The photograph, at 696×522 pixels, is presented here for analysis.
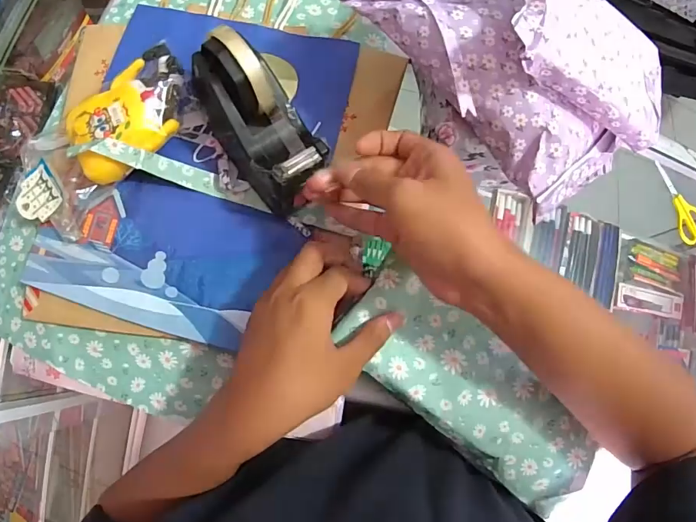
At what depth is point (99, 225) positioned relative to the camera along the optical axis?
39.7 centimetres

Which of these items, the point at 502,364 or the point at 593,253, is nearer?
the point at 502,364

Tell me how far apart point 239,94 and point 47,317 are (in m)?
0.273

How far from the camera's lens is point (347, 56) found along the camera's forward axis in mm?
452

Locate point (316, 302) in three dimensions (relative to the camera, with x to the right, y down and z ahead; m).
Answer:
(-0.021, 0.028, 0.316)

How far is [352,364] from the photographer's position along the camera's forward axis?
329mm

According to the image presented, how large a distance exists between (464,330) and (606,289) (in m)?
0.458

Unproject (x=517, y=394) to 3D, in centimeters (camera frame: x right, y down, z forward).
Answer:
(13.8, 10.7, 35.4)

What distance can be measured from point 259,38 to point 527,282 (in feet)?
1.167

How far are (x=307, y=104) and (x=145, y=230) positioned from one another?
0.199 metres

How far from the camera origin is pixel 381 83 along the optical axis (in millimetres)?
448

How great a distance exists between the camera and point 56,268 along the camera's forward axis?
37.5 centimetres

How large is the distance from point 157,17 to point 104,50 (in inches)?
2.69

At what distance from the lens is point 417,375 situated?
0.355 m

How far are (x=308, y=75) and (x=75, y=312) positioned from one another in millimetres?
323

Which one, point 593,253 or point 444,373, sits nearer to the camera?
point 444,373

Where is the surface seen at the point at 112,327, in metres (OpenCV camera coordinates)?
(-0.212, 0.063, 0.388)

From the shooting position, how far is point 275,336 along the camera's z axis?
12.08 inches

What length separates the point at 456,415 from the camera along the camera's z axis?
1.142 feet

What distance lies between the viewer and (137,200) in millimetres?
409
